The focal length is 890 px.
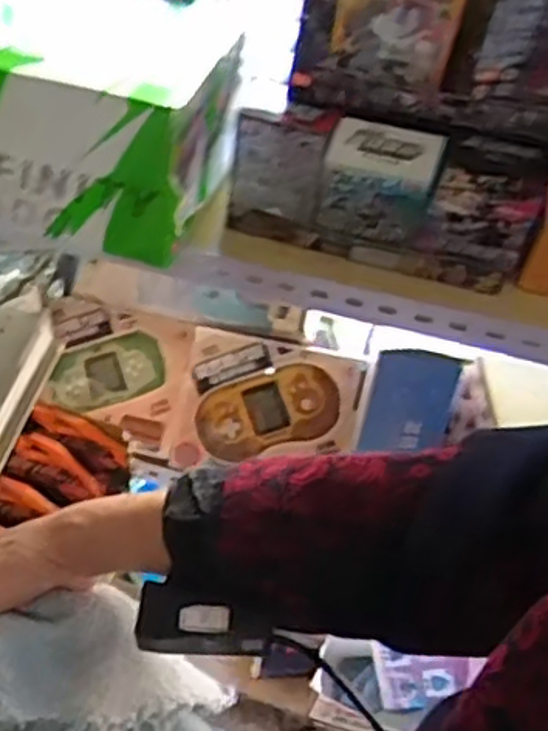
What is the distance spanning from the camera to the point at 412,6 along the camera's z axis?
605 millimetres

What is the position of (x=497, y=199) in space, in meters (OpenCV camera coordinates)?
(0.147, -0.111, 0.649)

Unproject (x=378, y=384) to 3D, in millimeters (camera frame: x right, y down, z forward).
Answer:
(87, 19, 799)

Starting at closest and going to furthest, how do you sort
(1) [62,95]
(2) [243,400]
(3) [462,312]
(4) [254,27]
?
1. (1) [62,95]
2. (3) [462,312]
3. (4) [254,27]
4. (2) [243,400]

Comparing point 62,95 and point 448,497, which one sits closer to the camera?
point 448,497

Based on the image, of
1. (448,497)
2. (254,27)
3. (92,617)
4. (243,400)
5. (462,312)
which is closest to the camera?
(448,497)

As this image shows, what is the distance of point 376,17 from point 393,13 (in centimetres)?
1.1

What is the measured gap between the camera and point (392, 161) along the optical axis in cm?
63.2

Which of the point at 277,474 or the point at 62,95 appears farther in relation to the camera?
the point at 62,95

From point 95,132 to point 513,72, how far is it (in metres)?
0.276

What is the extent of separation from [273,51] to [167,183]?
23.7cm

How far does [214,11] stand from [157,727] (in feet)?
1.829

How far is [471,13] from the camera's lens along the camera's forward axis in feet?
1.996

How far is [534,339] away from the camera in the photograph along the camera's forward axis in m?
0.669

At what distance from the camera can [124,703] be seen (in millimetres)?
474

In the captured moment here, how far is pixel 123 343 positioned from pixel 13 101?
390 millimetres

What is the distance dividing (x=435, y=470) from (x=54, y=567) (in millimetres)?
204

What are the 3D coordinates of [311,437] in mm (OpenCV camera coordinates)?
(35, 73, 905)

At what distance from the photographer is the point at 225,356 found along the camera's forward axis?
0.899m

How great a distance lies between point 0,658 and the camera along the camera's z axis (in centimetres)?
44.4

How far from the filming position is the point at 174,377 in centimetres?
90.7

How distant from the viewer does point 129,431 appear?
0.910 meters

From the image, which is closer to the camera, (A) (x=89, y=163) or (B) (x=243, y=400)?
(A) (x=89, y=163)
